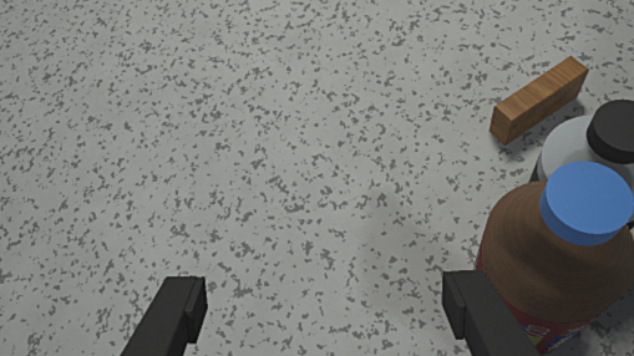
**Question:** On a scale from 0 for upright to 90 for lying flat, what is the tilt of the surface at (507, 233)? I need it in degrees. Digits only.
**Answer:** 29

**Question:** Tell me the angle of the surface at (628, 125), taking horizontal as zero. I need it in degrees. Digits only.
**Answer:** 0

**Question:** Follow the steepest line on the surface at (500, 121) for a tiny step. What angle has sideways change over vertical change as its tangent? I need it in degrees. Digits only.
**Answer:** 1

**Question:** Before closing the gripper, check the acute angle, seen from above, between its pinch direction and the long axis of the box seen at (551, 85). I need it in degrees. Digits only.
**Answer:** 31

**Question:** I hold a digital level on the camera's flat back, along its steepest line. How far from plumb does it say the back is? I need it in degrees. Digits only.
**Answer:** 62

